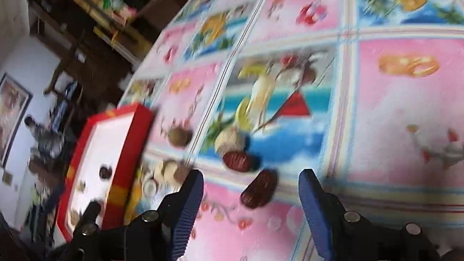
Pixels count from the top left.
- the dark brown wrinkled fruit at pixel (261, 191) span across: 0.7 in
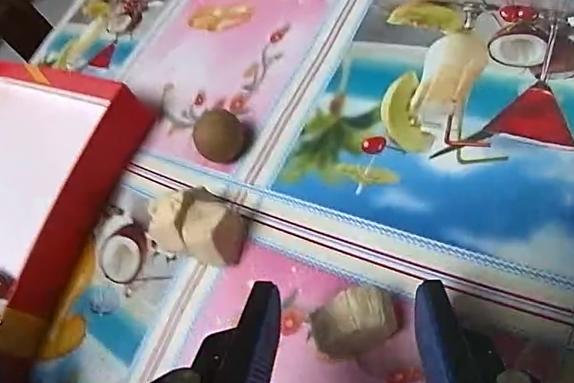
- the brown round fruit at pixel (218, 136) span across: 0.9 in
